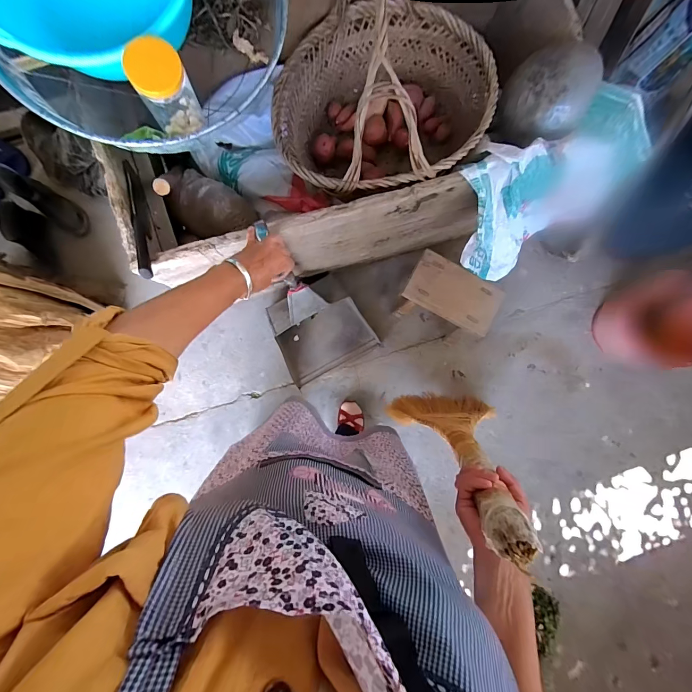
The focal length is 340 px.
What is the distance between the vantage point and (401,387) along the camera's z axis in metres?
1.203

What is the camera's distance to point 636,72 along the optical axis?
1.072 metres

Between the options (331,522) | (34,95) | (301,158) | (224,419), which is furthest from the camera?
(224,419)

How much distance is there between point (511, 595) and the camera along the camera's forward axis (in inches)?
13.62

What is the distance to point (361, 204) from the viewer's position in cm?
67.7

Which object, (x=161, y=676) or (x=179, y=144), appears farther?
(x=179, y=144)

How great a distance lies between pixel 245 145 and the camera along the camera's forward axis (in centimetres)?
87.6

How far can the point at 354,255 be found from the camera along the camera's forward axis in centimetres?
103.4

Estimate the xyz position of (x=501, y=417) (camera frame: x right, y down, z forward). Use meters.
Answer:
(0.570, 0.261, 1.250)

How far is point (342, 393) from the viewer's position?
1213mm

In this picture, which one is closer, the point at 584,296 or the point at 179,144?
the point at 179,144

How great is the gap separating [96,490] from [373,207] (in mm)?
650

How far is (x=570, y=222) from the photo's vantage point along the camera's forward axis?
118.9cm

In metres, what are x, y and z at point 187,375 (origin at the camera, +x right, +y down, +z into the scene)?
(-0.549, 0.102, 1.183)

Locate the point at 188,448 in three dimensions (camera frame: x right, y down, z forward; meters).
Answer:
(-0.544, 0.354, 1.184)

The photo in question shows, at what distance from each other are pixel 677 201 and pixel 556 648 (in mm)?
1467

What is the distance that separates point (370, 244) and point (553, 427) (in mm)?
883

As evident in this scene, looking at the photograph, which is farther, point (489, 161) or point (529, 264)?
point (529, 264)

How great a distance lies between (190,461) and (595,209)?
1603 millimetres

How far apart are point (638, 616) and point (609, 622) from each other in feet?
0.403

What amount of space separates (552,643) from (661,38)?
192.7 cm

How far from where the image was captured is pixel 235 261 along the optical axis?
1.529 ft

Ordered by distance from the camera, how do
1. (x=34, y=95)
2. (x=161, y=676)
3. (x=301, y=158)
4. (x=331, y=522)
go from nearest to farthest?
1. (x=161, y=676)
2. (x=331, y=522)
3. (x=34, y=95)
4. (x=301, y=158)
